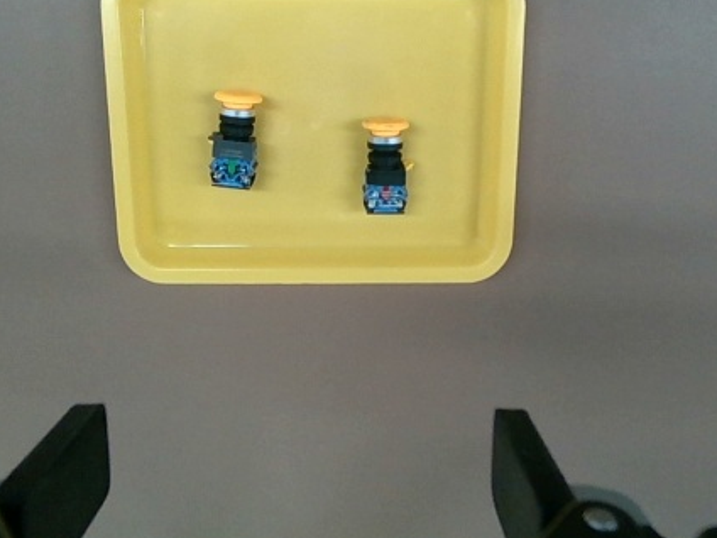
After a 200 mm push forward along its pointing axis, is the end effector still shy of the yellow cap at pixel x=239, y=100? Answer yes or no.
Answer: Yes.
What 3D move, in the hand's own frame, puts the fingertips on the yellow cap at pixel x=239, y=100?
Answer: 7.5 cm to the left, 8.6 cm up, 37.6 cm forward.
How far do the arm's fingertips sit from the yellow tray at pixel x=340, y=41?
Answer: 42.2 cm.
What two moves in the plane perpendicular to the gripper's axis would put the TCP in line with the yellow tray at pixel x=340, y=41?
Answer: 0.6 cm to the right, 13.5 cm up.
